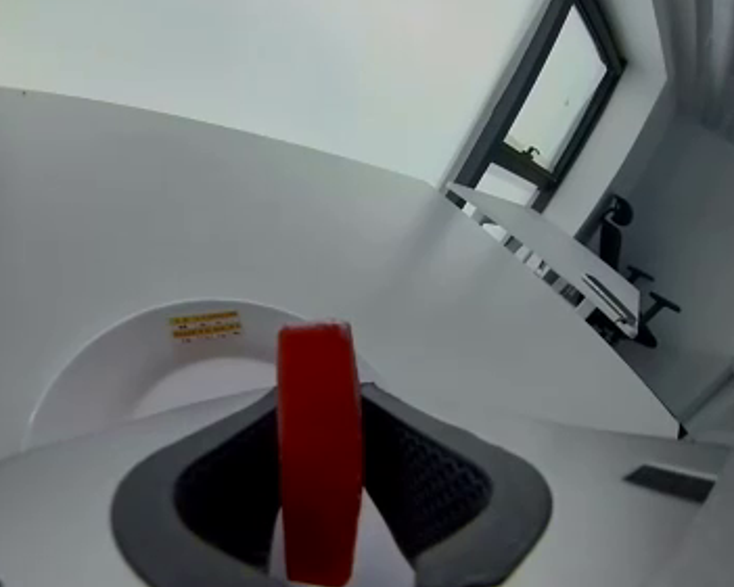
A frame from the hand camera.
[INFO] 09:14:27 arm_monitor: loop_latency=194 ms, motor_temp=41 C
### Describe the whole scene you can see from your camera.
Your gripper is holding an upright block-like object over a white surface, with a round white dish-like item behind it. The view is tilted, and in the background there are a dark-framed window, another white table and a black office chair. The walls are pale and mostly bare.

### Say which is nearer to the lens: point 32,245 or the spot at 320,454. Reply in plain English.
Should be the spot at 320,454.

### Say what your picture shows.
A gripper with dark fingers holds a red object above a white surface, with a round white dish-like item nearby and an office-like room in the background.

### Report the depth value at point 130,97. Reply in plain English.
The depth is 49.7 centimetres.

### As seen in the photo, which lies farther from the camera: point 521,128 or point 197,255? Reply in plain English.
Point 521,128 is the farther one.

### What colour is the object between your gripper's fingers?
It is red.

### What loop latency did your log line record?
194 ms

